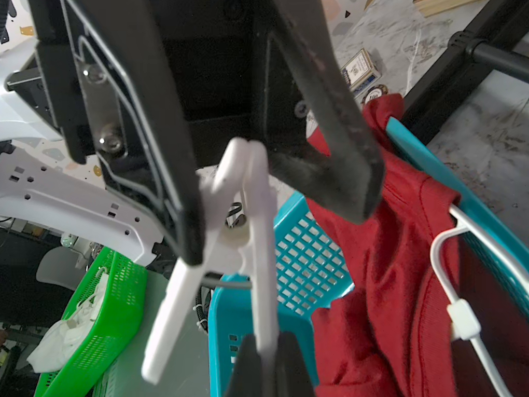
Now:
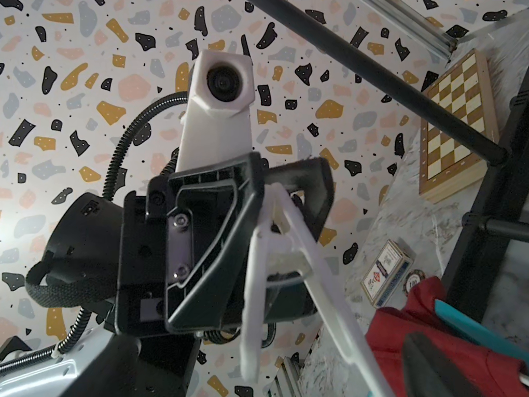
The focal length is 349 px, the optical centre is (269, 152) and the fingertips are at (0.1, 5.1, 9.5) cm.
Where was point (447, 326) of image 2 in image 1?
[393, 145]
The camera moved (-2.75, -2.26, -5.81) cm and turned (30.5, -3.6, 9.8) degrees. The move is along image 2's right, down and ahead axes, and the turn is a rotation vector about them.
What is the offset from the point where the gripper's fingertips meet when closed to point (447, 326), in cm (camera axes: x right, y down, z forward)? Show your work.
In image 1: (393, 145)
Lens distortion: small
Corrected for the turn = (393, 145) rotated by (-30.5, 3.6, -9.8) degrees = (451, 321)
Shift in y = 321 - 326 = -5 px, too small to triangulate
Estimated depth ≈ 29.9 cm
Right of the camera ≈ 15.3 cm
Down from the camera ≈ 13.9 cm
Offset = (right, down, depth) - fingertips = (15.3, 13.9, 29.9) - (0.1, 5.1, 9.5) = (15.2, 8.8, 20.4) cm
If I closed now, would that point be between the fingertips? no
